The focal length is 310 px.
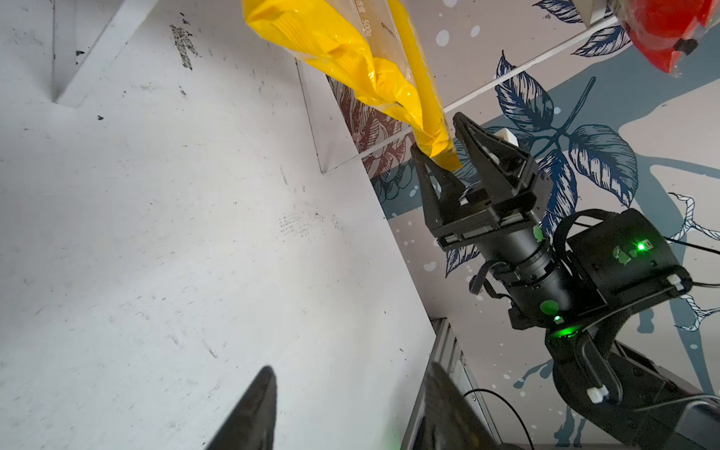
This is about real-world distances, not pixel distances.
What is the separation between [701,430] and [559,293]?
115 mm

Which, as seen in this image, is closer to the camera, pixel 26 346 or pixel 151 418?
pixel 26 346

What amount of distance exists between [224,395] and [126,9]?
0.786ft

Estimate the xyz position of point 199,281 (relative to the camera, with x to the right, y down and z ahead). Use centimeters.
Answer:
(-12.6, 4.1, 24.6)

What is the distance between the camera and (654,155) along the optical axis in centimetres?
44.4

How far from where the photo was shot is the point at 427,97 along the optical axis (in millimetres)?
264

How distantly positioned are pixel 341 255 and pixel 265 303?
145 millimetres

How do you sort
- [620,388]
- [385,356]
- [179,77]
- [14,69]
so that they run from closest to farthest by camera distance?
[14,69] < [620,388] < [179,77] < [385,356]

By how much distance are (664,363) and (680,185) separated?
0.864 ft

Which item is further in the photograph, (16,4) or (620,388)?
(620,388)

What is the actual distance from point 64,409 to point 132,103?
19.7 centimetres

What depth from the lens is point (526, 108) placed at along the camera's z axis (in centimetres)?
49.1

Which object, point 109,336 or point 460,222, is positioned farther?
point 460,222

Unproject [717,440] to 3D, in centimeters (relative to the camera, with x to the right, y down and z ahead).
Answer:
(25.4, 14.2, 24.5)

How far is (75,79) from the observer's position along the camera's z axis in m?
0.182

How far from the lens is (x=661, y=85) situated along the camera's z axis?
1.371 feet

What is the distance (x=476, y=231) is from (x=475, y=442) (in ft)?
0.777

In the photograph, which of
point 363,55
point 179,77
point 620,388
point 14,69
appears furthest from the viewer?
point 179,77

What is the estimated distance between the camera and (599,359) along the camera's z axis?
0.863 ft

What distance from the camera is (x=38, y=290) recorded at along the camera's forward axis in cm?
16.8

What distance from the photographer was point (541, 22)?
1.474 feet

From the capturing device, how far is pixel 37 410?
0.520 ft

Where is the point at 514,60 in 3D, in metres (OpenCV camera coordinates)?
(0.240, -0.241, 0.478)
